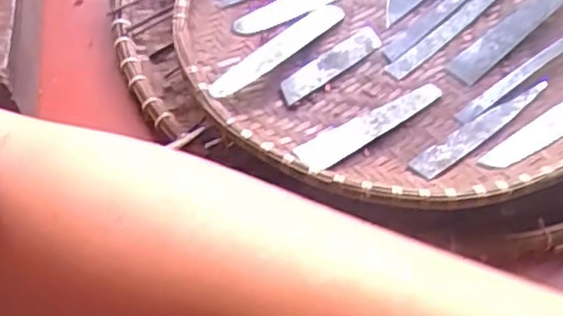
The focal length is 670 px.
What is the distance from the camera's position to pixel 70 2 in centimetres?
62.3

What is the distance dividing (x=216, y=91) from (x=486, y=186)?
18.5 centimetres

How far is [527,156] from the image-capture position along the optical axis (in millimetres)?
448

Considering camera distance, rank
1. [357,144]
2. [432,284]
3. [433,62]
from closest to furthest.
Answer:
[432,284], [357,144], [433,62]

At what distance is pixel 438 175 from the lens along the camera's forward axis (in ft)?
1.45

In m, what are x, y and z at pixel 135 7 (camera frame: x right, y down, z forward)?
(-0.126, -0.130, 0.585)

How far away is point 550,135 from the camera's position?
18.09 inches

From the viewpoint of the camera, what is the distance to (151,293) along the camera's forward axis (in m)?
0.17

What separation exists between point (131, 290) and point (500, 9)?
448 mm

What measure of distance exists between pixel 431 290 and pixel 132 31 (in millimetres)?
462

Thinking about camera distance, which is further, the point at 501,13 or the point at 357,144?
the point at 501,13

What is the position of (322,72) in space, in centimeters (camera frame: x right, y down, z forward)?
(3.0, -6.3, 49.4)

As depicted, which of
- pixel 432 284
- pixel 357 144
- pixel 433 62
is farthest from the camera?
pixel 433 62

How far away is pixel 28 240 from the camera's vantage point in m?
0.18

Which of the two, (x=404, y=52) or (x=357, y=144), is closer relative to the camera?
(x=357, y=144)

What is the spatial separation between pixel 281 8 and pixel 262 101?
9.2 cm

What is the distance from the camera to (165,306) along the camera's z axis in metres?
0.17

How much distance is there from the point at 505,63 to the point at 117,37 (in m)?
0.31

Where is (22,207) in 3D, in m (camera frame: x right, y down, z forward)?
(-0.069, 0.013, 0.182)

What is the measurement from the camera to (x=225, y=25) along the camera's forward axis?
52.1 cm

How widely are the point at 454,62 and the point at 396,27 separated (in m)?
0.06

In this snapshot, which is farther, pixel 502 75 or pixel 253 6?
pixel 253 6

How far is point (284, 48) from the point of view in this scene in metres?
0.49
